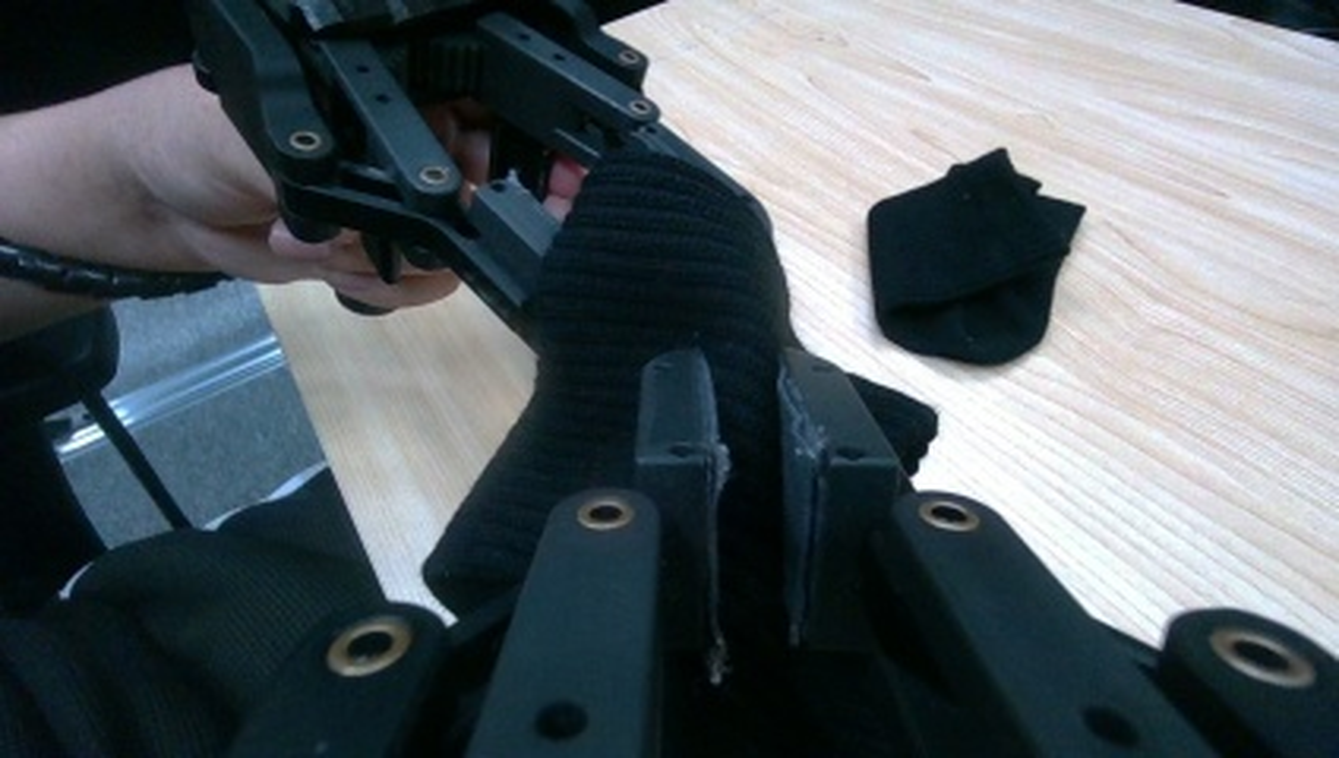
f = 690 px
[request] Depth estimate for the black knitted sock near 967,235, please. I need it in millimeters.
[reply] About 290 millimeters.
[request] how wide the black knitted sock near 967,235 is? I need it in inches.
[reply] About 3.2 inches.
